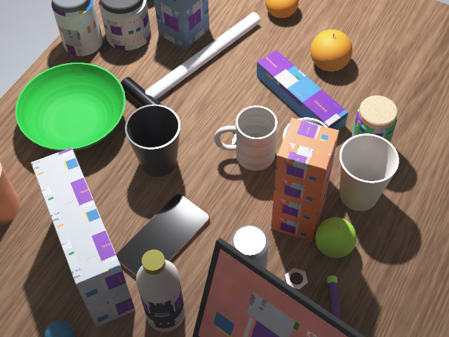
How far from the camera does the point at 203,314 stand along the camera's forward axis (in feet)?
3.282

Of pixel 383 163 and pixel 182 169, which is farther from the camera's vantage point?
pixel 182 169

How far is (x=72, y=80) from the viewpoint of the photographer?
129.8cm

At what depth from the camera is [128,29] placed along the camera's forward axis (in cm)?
131.4

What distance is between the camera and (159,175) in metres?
1.205

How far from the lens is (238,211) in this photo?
46.12 inches

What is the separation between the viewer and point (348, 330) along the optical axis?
83.4 cm

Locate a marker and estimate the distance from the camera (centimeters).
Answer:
[334,296], 107.2 centimeters

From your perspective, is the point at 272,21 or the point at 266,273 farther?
the point at 272,21

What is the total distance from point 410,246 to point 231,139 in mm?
355

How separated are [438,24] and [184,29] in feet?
1.651

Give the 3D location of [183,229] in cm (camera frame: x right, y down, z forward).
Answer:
(-6.7, 9.8, 114.6)

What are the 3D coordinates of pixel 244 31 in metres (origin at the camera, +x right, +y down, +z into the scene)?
(0.039, -0.264, 1.368)

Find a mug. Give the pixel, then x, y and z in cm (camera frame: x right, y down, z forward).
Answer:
(251,147), at (4.4, -3.5, 115.6)

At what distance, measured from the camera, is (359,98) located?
129.5cm

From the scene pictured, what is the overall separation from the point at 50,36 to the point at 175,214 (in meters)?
1.520

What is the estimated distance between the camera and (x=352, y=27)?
1.391 m

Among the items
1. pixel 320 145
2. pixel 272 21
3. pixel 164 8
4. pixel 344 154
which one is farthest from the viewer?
pixel 272 21

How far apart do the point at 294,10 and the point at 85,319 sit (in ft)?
2.327
